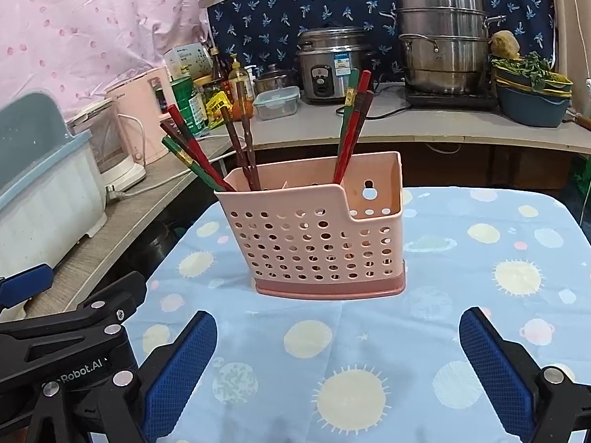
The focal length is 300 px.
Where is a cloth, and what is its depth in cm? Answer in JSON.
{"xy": [327, 417], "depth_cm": 23.0}
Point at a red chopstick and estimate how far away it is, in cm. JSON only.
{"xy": [192, 145], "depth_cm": 25.3}
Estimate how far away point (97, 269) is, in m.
0.345
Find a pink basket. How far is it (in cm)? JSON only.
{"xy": [314, 239], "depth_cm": 29.6}
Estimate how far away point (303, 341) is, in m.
0.301
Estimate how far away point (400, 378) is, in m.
0.250
